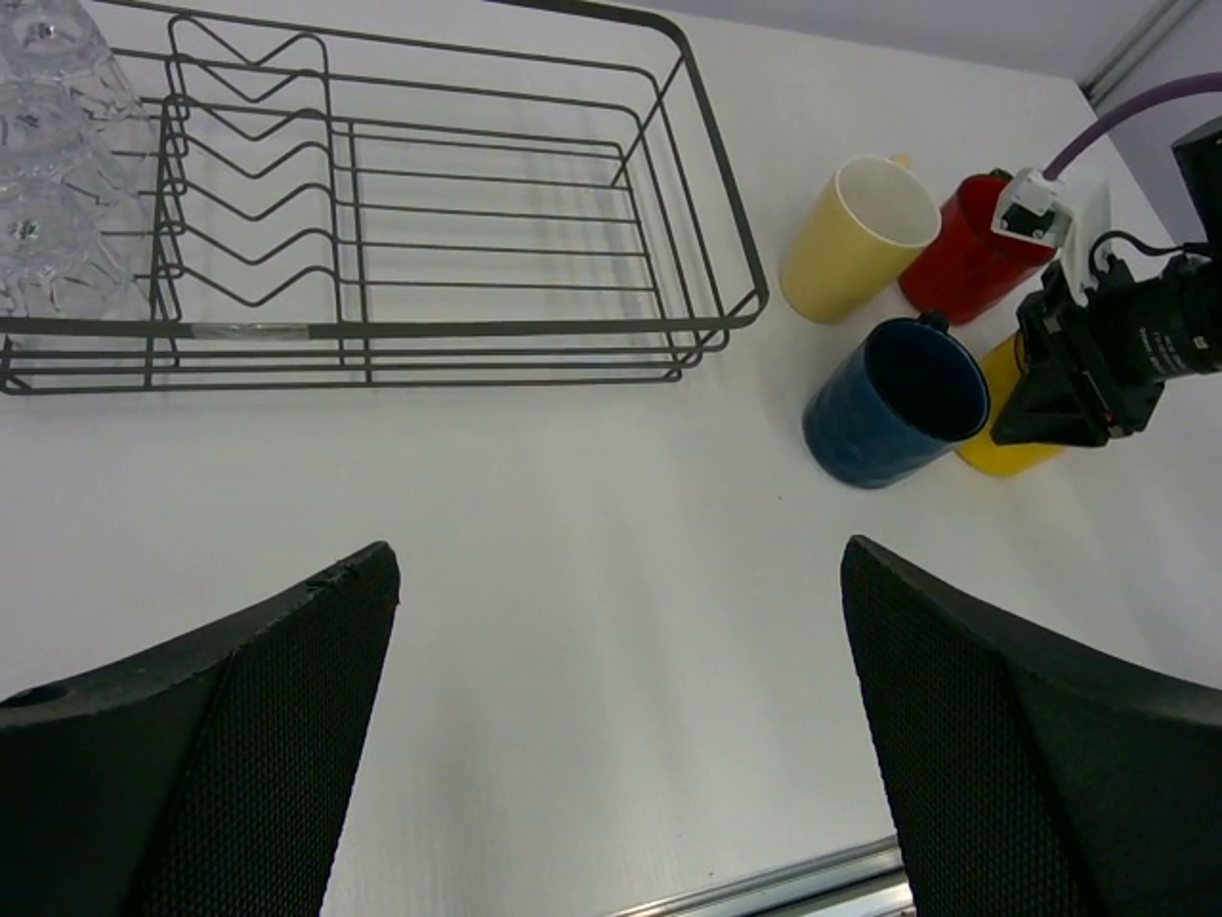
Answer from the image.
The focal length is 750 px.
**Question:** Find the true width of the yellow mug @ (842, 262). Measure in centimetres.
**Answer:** 7.6 centimetres

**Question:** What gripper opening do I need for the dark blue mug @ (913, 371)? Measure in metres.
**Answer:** 0.084 metres

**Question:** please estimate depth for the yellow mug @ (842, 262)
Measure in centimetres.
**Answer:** 50.5 centimetres

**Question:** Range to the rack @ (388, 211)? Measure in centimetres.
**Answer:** 49.3 centimetres

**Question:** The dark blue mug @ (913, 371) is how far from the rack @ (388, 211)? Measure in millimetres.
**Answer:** 366 millimetres

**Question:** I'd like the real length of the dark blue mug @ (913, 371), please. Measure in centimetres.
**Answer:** 11.8 centimetres

